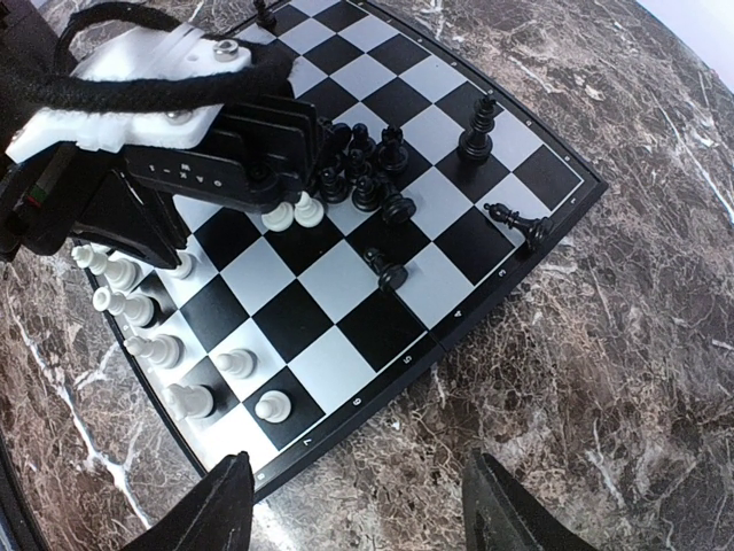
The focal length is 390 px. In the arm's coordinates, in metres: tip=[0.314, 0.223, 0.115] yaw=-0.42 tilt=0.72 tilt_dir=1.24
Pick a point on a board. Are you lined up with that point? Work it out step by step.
Board: at (294, 297)
Spot straight below the gripper: (373, 430)
Gap right in the picture ~ -0.039 m
Gap up in the picture ~ 0.068 m
Picture right, in the arm's axes = (cos(yaw), sin(yaw)) = (cos(-0.42), sin(-0.42)) = (0.913, -0.408)
Picture up, in the arm's axes = (-sin(yaw), cos(yaw)) = (0.408, 0.913)
Move = gap right * picture right + gap up * picture up = -0.039 * (0.913, -0.408) + 0.068 * (0.408, 0.913) = (-0.008, 0.078) m
New position = tip + move = (0.314, 0.223) + (-0.008, 0.078) = (0.306, 0.301) m
Length of the move = sqrt((-0.008)**2 + 0.078**2) = 0.078 m
Lined up (within 0.02 m)? 0.078 >= 0.02, so no
